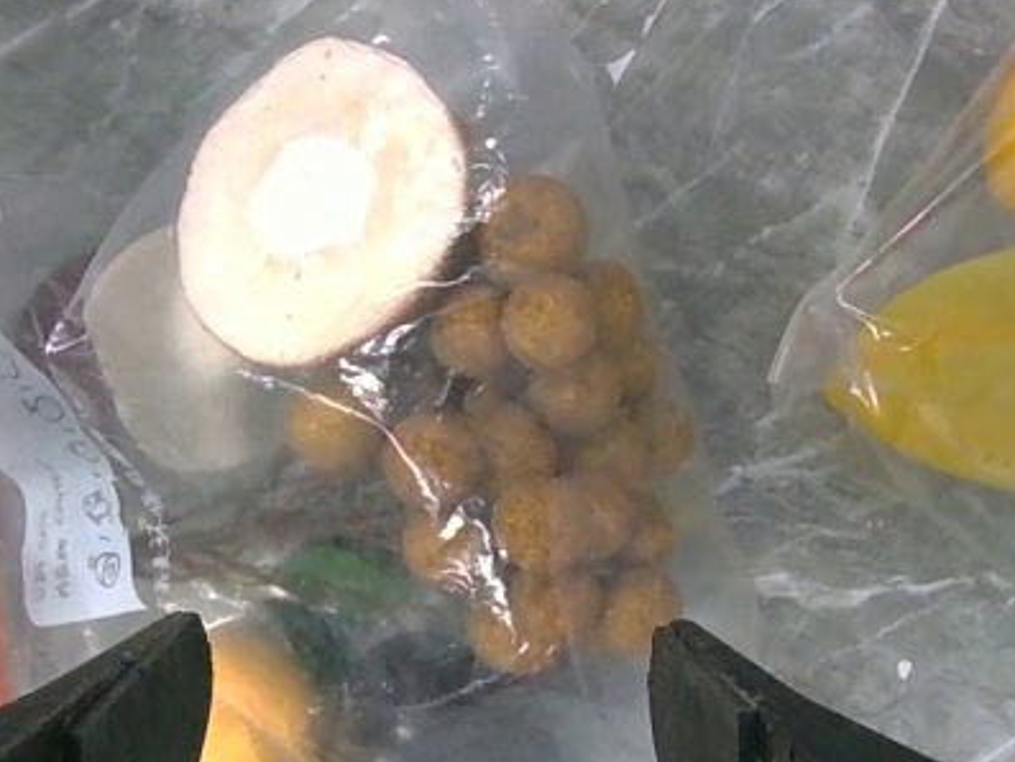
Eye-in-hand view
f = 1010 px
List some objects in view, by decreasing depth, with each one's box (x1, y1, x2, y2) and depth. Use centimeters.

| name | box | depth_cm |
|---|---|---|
| brown round fruit | [286, 384, 384, 476] | 24.3 |
| brown round fruit | [465, 606, 562, 678] | 24.3 |
| brown round fruit | [596, 568, 683, 657] | 24.2 |
| brown round fruit | [401, 514, 496, 596] | 23.6 |
| brown round fruit | [583, 261, 644, 350] | 23.3 |
| white round slice | [176, 38, 468, 368] | 23.3 |
| brown round fruit | [527, 353, 621, 437] | 22.8 |
| brown round fruit | [381, 412, 483, 514] | 22.7 |
| brown round fruit | [478, 174, 588, 284] | 22.7 |
| brown round fruit | [430, 284, 509, 381] | 22.6 |
| brown round fruit | [493, 478, 591, 573] | 22.6 |
| brown round fruit | [501, 274, 596, 371] | 22.3 |

